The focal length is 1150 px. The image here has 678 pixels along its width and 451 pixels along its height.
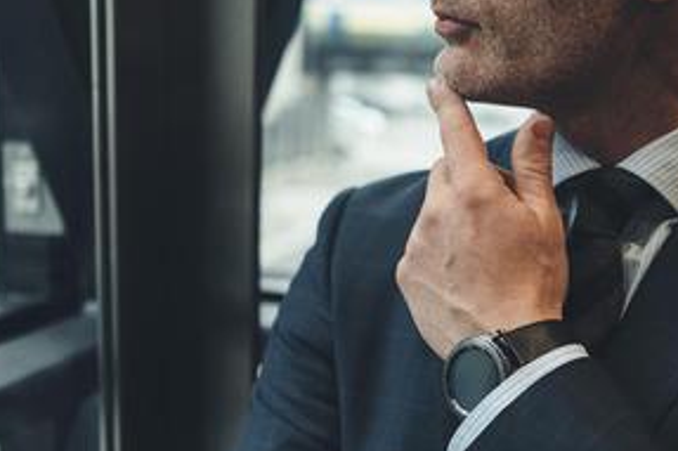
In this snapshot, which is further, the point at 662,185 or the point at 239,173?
the point at 239,173

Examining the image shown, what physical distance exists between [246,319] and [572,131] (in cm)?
84

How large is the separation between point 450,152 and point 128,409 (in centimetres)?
90

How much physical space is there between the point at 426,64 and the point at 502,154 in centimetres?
82

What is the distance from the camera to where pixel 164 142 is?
168 centimetres

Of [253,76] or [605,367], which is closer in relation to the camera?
[605,367]

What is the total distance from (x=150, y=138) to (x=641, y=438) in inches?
40.6

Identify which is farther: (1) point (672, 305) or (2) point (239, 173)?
(2) point (239, 173)

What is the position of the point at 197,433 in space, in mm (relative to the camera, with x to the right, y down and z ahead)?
(-218, 320, 1765)

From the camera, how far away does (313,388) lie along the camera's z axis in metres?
1.06

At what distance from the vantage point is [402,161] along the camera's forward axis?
1.85 metres

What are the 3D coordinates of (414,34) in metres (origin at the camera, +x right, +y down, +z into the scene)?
(0.12, -0.31, 1.87)

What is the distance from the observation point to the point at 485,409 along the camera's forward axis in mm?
807

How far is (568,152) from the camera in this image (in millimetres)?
1014

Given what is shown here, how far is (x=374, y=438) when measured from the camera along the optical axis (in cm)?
100

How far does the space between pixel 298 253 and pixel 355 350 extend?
2.86ft

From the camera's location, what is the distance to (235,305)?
1.73 meters

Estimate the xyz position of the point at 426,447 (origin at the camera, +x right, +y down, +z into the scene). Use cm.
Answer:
(7, 19, 98)

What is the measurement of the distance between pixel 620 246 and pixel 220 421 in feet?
3.07

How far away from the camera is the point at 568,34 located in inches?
36.4

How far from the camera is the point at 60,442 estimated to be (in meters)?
1.83
